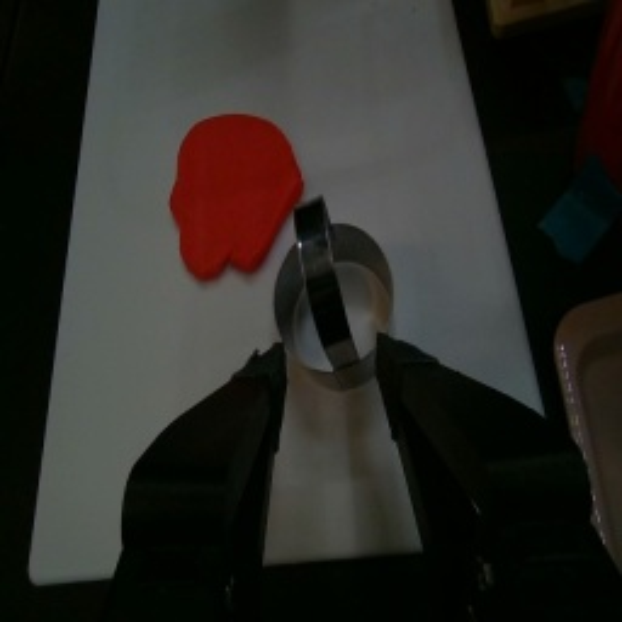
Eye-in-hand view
Operator: Depth estimate for the red dough @ (239, 195), please.
Robot: 22.9 cm
Operator: Depth estimate for the white cutting board @ (103, 428), please.
Robot: 21.9 cm
Operator: Camera distance of the point at (256, 91)?
Robot: 26.8 cm
Operator: Give the depth of the point at (139, 261) relative to the camera.
Robot: 24.8 cm
